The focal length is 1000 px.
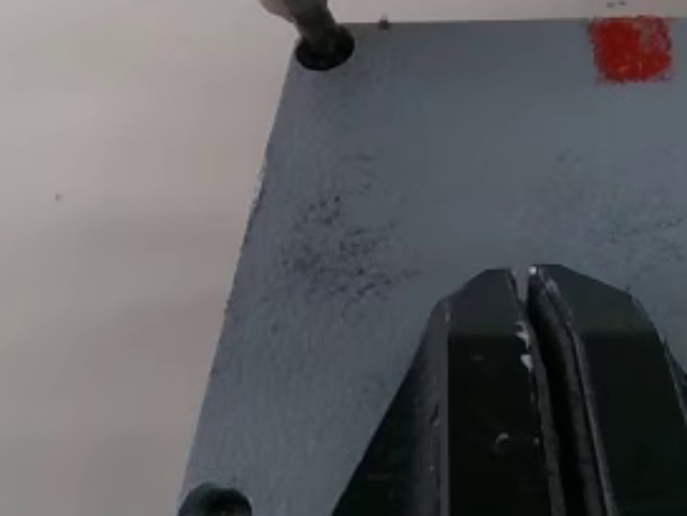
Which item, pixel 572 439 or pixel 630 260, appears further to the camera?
pixel 630 260

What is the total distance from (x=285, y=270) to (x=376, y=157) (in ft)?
0.058

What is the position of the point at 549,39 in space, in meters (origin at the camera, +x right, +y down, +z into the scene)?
(0.026, -0.028, 0.122)

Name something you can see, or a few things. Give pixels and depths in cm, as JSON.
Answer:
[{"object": "lid", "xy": [479, 169], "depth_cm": 11.4}]

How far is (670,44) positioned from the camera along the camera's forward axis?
118mm

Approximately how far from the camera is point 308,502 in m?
0.098

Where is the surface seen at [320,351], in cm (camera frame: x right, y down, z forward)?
(-0.2, 1.0, 10.6)

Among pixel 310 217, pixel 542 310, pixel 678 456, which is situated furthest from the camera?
pixel 310 217

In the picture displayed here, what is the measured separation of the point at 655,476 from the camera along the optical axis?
0.066 meters

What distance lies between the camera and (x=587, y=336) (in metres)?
0.084

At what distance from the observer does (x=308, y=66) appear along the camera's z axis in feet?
0.418

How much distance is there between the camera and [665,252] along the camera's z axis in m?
0.104

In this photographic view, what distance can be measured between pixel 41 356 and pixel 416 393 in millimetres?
116

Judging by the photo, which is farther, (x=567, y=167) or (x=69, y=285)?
(x=69, y=285)

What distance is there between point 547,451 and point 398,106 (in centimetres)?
6.2

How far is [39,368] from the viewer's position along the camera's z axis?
0.181 meters

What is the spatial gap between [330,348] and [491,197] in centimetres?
2.5

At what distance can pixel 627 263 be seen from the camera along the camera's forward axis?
0.104 meters
